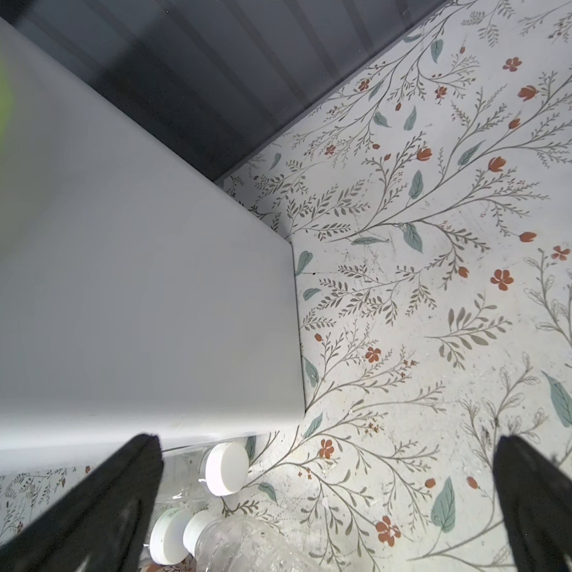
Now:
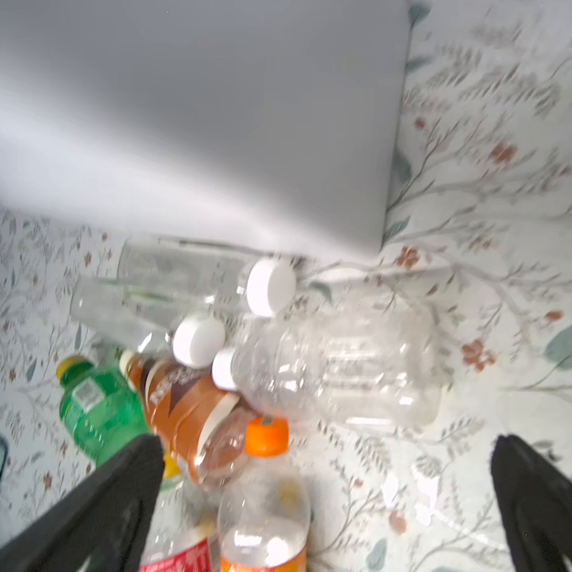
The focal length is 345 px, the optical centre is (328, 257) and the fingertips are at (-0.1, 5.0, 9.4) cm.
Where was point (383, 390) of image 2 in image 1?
out of view
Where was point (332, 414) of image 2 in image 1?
out of view
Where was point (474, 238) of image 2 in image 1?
[367, 424]
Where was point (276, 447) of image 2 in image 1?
out of view
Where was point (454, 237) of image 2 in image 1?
[354, 426]
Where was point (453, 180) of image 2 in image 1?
[347, 380]
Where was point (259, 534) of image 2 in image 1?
out of view
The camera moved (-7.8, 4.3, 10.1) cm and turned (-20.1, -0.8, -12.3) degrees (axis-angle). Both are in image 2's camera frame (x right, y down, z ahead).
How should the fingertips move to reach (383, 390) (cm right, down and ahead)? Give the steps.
Same point in image 1: out of view, so can't triangulate
Depth by eye ≈ 18.5 cm
Right of the camera ≈ 3.0 cm
Down from the camera ≈ 6.7 cm
From the fingertips = (right, down, depth) - fingertips = (3.0, 6.7, 18.5) - (-0.1, 5.0, 9.4) = (3.1, 1.7, 9.1) cm
Between the fingers? no
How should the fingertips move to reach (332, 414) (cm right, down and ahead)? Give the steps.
Same point in image 1: out of view, so can't triangulate
Depth by eye ≈ 20.0 cm
Right of the camera ≈ 0.3 cm
Down from the camera ≈ 8.5 cm
From the fingertips = (right, down, depth) - fingertips = (0.3, 8.5, 20.0) - (-0.1, 5.0, 9.4) = (0.4, 3.5, 10.6) cm
Between the fingers? no
